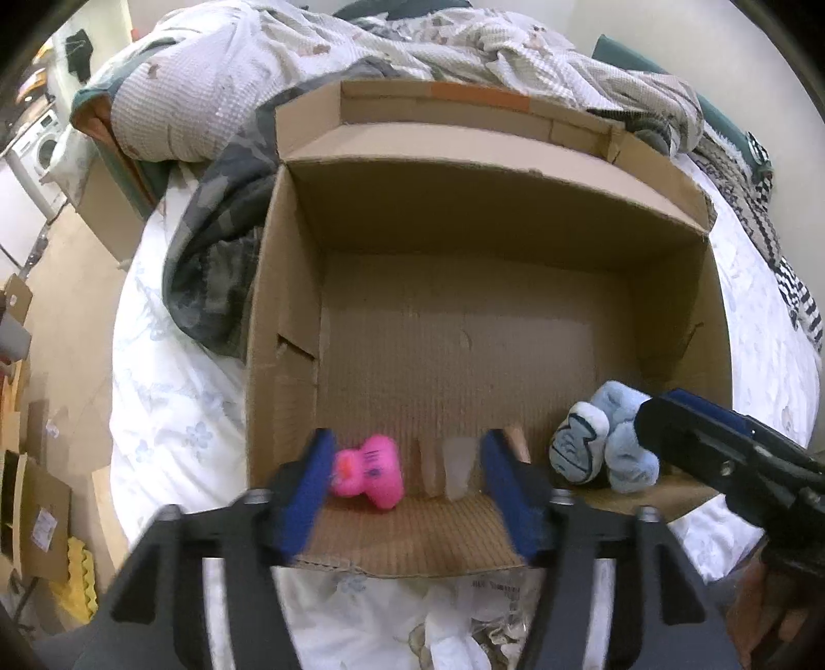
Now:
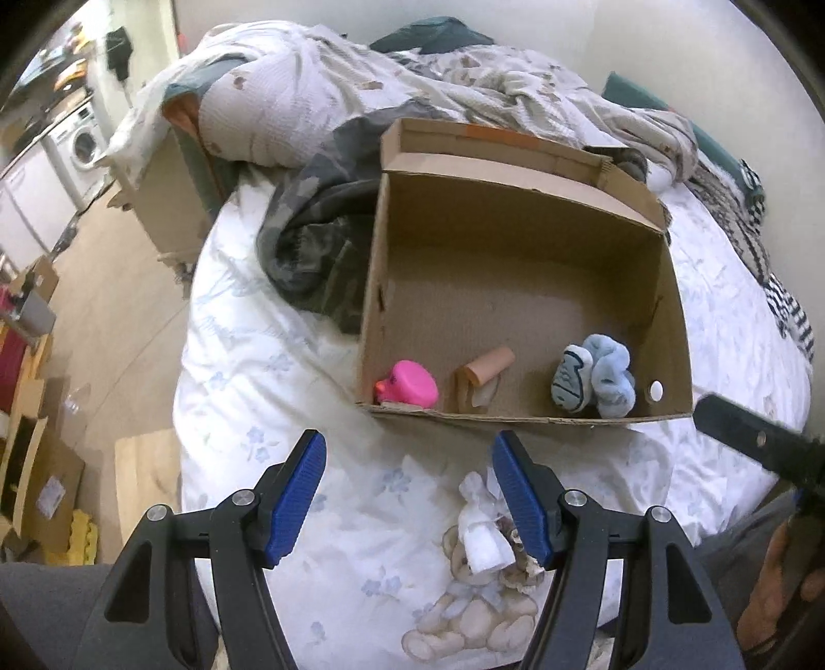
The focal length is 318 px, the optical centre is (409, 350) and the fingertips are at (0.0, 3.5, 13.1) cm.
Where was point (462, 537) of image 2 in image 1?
[429, 646]
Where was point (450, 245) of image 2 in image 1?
[410, 252]
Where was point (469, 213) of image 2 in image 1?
[429, 209]
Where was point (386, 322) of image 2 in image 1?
[322, 375]
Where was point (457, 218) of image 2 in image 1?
[412, 218]
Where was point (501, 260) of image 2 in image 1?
[482, 268]
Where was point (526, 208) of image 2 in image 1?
[518, 199]
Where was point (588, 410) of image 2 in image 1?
[597, 481]
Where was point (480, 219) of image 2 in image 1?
[447, 217]
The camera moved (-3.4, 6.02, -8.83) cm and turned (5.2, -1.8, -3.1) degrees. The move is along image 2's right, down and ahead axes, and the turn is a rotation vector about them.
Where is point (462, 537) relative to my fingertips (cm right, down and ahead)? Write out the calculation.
Match in image 1: (429, 646)
Lens distortion: too large to triangulate
Depth ≈ 20.7 cm
Right of the camera ≈ 4.0 cm
Down from the camera ≈ 14.0 cm
From the fingertips = (right, down, depth) - fingertips = (4.0, 14.0, 20.7) - (0.0, 3.5, 13.1) = (4.0, 10.5, 7.6) cm
Would closing now pinch that exact spot? no
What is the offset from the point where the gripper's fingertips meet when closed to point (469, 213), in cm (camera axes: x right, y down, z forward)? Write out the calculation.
Match in image 1: (429, 209)
Lens distortion: too large to triangulate
Depth ≈ 26.5 cm
Right of the camera ≈ 5.5 cm
Down from the camera ≈ -12.5 cm
From the fingertips = (right, down, depth) - fingertips = (5.5, -12.5, 26.5) - (0.0, 3.5, 13.1) = (5.5, -16.0, 13.4) cm
Would closing now pinch that exact spot? no
